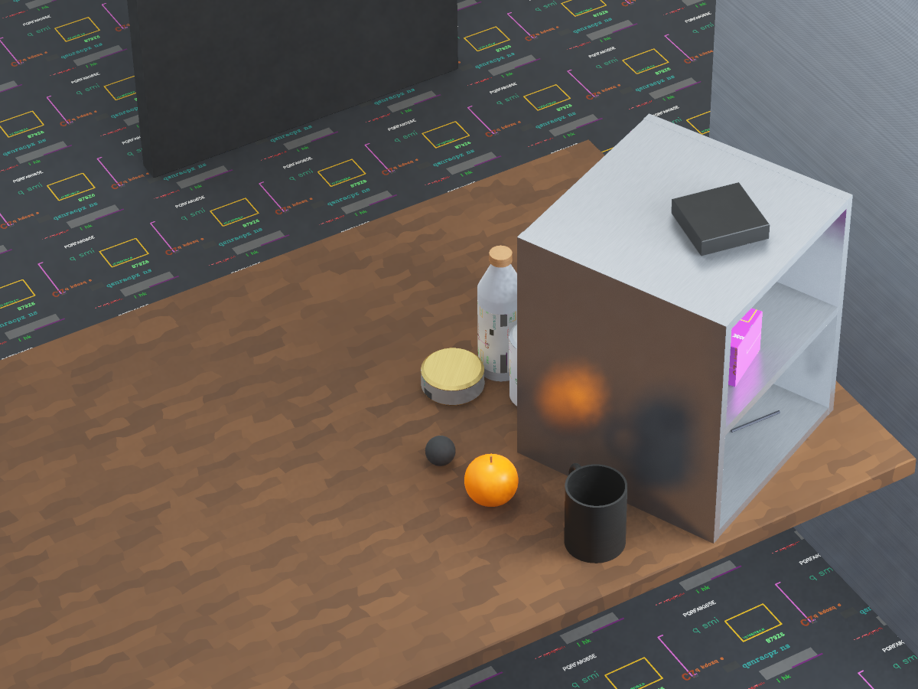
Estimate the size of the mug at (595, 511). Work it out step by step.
Actual span ≈ 12.4 cm
Edges: (594, 563), (596, 465)
Span in the image = √((596 − 594)² + (563 − 465)²) = 98 px
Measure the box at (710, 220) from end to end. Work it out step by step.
Actual span ≈ 9.8 cm
Edges: (682, 228), (758, 209)
Span in the image = √((758 − 682)² + (228 − 209)²) = 78 px
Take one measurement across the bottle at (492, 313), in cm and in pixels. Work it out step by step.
Actual span ≈ 5.3 cm
Edges: (477, 313), (516, 313)
Span in the image = 516 − 477 = 39 px
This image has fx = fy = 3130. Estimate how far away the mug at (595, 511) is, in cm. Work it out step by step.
Depth = focal length × actual span / span in the image = 3130 × 12.4 / 98 = 396.0 cm
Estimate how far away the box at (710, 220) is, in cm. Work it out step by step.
Depth = focal length × actual span / span in the image = 3130 × 9.8 / 78 = 393.3 cm
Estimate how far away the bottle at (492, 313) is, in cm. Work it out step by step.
Depth = focal length × actual span / span in the image = 3130 × 5.3 / 39 = 425.4 cm
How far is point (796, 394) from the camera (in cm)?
417.5
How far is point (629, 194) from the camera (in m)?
3.938
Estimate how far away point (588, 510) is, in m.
3.901
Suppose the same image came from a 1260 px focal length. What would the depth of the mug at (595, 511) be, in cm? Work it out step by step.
Depth = focal length × actual span / span in the image = 1260 × 12.4 / 98 = 159.4 cm
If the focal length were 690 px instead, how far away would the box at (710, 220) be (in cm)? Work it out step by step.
Depth = focal length × actual span / span in the image = 690 × 9.8 / 78 = 86.7 cm
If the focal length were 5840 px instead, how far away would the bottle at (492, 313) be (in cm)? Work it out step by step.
Depth = focal length × actual span / span in the image = 5840 × 5.3 / 39 = 793.6 cm
